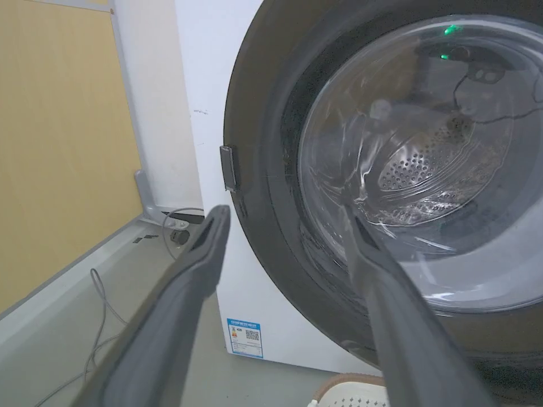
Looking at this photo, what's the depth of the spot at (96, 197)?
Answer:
92.0 cm
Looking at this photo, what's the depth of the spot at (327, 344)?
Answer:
52.2 cm
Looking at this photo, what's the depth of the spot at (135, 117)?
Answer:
101.7 cm
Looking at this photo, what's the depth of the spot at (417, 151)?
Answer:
36.4 cm
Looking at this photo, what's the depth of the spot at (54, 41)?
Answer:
71.2 cm
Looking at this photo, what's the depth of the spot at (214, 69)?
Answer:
34.4 cm
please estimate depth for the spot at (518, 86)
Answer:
28.2 cm
